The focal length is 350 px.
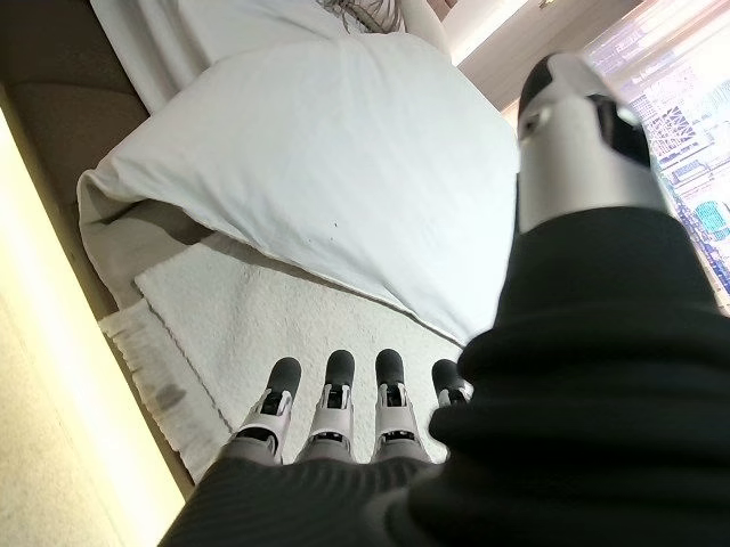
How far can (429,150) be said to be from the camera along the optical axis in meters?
0.598

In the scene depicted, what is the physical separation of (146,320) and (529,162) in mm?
456

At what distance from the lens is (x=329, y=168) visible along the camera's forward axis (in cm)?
45.2

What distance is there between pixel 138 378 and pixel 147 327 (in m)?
0.059

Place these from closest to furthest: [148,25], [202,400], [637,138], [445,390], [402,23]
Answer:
1. [637,138]
2. [445,390]
3. [202,400]
4. [148,25]
5. [402,23]

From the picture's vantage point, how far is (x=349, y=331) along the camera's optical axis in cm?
43.1

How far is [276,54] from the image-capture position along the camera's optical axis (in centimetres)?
51.0

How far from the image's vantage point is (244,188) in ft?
1.312

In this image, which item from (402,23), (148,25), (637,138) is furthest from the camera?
(402,23)

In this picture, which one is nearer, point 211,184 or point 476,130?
point 211,184

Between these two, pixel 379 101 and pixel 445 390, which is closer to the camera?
pixel 445 390

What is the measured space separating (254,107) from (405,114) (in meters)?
0.277

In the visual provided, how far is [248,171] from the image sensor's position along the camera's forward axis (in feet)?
1.327

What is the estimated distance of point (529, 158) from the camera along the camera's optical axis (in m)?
0.071

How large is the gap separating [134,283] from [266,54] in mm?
365

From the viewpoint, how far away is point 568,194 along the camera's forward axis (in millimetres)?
61

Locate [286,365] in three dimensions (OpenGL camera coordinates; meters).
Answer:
(-0.032, -0.034, -0.146)

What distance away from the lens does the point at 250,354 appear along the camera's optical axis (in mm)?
409

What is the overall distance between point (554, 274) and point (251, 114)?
46.5 centimetres

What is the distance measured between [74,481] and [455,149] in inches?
30.56

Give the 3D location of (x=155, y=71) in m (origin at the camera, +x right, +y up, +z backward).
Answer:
(-0.326, 0.337, -0.545)

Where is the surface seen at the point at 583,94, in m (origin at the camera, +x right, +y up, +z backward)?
(0.043, 0.037, -0.068)

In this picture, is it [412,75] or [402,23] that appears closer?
[412,75]
